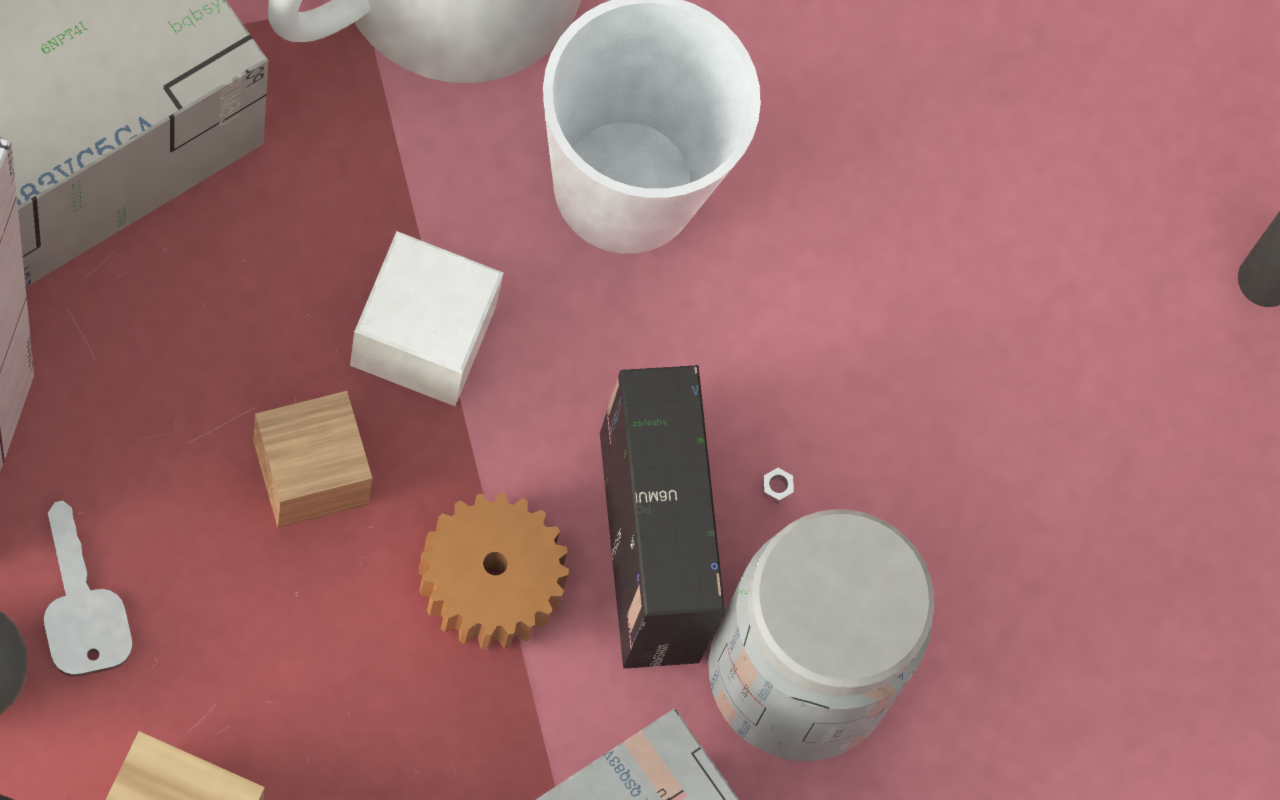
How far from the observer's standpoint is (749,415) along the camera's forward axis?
4.586 ft

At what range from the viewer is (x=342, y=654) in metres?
1.36

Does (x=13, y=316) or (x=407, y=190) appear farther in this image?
(x=407, y=190)

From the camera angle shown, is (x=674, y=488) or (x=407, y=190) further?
(x=407, y=190)

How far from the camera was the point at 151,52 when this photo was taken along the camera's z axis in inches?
52.53

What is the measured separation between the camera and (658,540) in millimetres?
1310

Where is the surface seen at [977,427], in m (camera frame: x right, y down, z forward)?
(0.112, 0.009, 1.405)

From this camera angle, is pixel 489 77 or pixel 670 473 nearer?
pixel 670 473

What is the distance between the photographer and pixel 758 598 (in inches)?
50.32

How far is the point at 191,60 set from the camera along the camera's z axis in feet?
4.38

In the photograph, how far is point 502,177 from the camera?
141.4 cm

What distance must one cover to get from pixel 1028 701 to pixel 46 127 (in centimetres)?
36.5

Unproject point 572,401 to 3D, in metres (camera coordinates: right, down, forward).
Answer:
(-0.022, 0.000, 1.393)

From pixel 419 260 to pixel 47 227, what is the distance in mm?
119

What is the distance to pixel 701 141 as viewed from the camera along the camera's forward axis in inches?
55.11

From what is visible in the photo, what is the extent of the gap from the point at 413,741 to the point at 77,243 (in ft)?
0.64

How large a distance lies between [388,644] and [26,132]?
0.20m

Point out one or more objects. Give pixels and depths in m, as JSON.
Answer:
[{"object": "block", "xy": [425, 318], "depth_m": 1.357}, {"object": "key", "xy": [82, 610], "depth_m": 1.350}]
